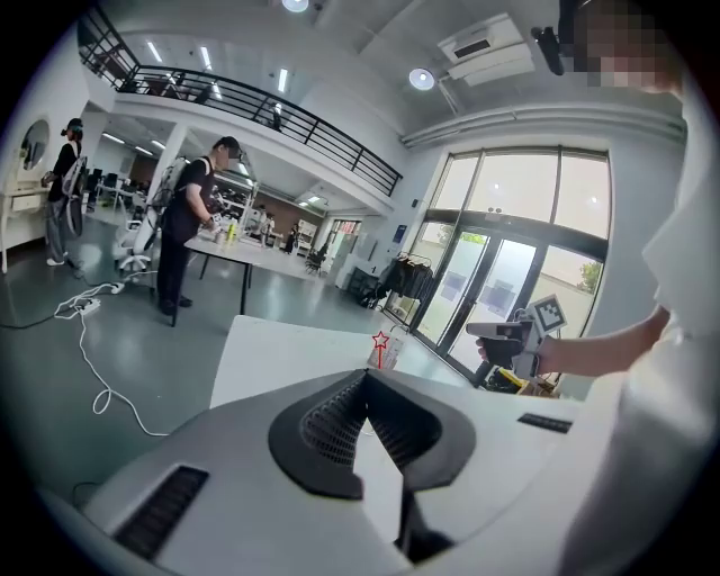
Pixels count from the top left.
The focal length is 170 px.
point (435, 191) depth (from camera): 3.64 m
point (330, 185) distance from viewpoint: 3.63 m
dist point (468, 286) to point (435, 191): 2.50 m
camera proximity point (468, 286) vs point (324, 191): Point (468, 286)
